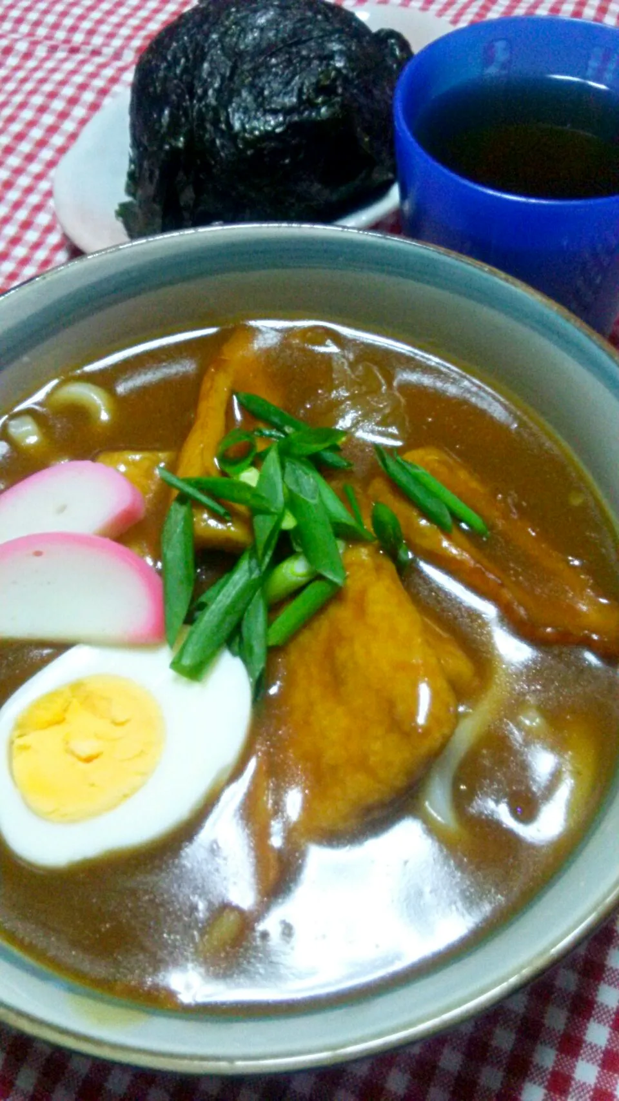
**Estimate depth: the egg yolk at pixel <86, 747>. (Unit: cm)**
27.3 cm or so.

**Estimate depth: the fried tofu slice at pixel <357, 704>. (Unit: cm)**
27.4 cm or so.

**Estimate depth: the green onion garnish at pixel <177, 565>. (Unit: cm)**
28.6 cm or so.

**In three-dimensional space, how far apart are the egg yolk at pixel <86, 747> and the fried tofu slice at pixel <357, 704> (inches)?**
~2.2 in

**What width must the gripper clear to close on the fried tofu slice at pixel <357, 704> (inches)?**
Roughly 1.5 in.

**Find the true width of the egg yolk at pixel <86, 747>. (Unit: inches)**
About 1.3 in across.

